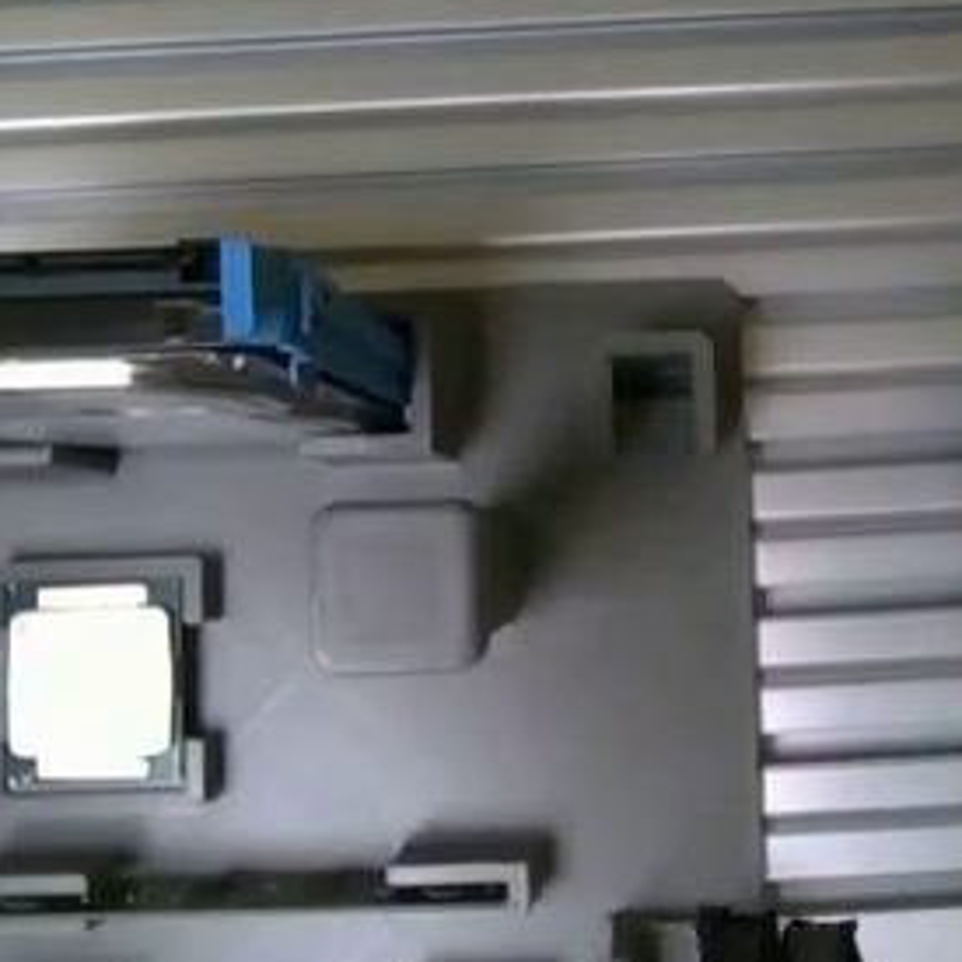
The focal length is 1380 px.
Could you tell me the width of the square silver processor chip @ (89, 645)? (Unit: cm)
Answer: 4.3 cm
